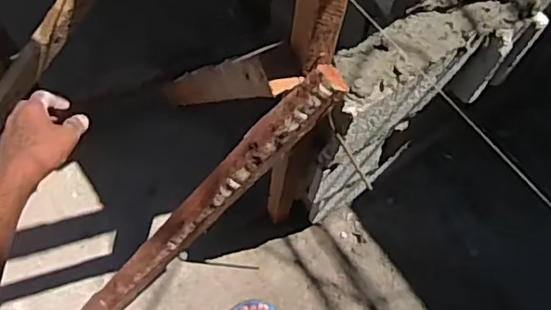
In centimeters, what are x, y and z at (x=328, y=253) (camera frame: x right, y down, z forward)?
(13.1, 24.6, 144.3)

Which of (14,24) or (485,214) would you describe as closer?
(485,214)

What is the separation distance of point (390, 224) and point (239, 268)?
1.281ft

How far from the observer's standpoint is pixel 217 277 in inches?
55.92

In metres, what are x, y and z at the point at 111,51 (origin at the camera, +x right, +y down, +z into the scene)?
(-0.410, -0.258, 1.436)

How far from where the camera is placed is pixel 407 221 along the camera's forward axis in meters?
1.463

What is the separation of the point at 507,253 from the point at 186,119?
86.2 cm

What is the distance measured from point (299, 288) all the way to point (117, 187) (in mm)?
523

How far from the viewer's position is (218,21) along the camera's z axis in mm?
1348

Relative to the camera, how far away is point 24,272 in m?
1.386

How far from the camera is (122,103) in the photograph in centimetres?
148.2

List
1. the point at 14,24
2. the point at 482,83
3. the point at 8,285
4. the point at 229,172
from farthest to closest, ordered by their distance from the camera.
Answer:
the point at 14,24 → the point at 8,285 → the point at 482,83 → the point at 229,172

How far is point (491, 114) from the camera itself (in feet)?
4.783

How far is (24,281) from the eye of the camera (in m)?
1.383

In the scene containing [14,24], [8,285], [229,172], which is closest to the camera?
[229,172]

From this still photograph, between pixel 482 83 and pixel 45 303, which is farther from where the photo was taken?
pixel 45 303

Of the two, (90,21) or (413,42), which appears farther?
(90,21)

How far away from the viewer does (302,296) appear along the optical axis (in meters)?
1.409

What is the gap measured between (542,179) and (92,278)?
1.245m

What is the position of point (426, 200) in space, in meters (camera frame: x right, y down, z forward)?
(0.379, 0.116, 1.470)

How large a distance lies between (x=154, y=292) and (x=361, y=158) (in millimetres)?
620

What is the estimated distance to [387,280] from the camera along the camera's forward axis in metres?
1.418

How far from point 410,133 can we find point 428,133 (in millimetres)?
49
